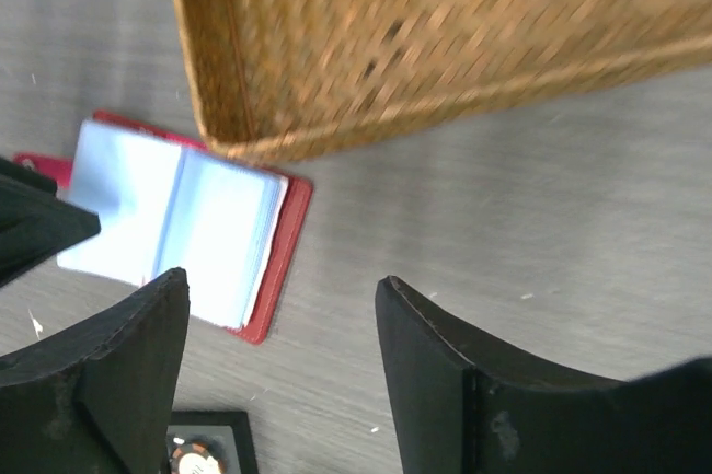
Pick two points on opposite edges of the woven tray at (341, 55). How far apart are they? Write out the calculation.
Physical size: about 21.4 cm
Edges: (185, 65), (696, 65)
Size in the image = 696 - 185 = 511 px
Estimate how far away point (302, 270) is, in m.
0.28
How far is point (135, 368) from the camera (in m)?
0.10
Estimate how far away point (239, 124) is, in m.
0.27
